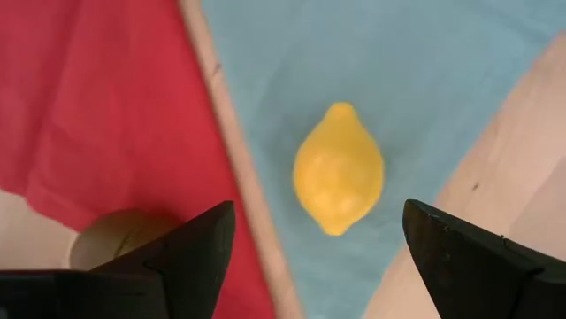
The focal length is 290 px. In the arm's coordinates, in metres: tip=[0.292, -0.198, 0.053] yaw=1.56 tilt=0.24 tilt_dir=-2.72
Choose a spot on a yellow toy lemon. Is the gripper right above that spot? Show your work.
Yellow toy lemon: at (339, 168)
Going straight down, the gripper lands at: (312, 198)
Gap right in the image ~ 0.012 m
Gap up in the image ~ 0.014 m
Image right, in the arm's axes = (cos(yaw), sin(yaw)) = (cos(1.56), sin(1.56)) = (0.011, 1.000)
Image up, in the arm's axes = (-sin(yaw), cos(yaw)) = (-1.000, 0.011)
Move = gap right * image right + gap up * image up = 0.012 * (0.011, 1.000) + 0.014 * (-1.000, 0.011) = (-0.014, 0.012) m
Target = tip + move = (0.292, -0.198) + (-0.014, 0.012) = (0.278, -0.186) m
Length of the move = sqrt((-0.014)**2 + 0.012**2) = 0.018 m
Lined up (within 0.02 m)? 0.018 < 0.02, so yes
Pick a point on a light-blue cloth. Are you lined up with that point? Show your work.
Light-blue cloth: at (416, 80)
Going straight down, the gripper lands at: (312, 198)
Gap right in the image ~ 0.052 m
Gap up in the image ~ 0.057 m
Image right, in the arm's axes = (cos(yaw), sin(yaw)) = (cos(1.56), sin(1.56)) = (0.011, 1.000)
Image up, in the arm's axes = (-sin(yaw), cos(yaw)) = (-1.000, 0.011)
Move = gap right * image right + gap up * image up = 0.052 * (0.011, 1.000) + 0.057 * (-1.000, 0.011) = (-0.056, 0.053) m
Target = tip + move = (0.292, -0.198) + (-0.056, 0.053) = (0.236, -0.145) m
Length of the move = sqrt((-0.056)**2 + 0.053**2) = 0.077 m
Lined up (within 0.02 m)? 0.077 >= 0.02, so no
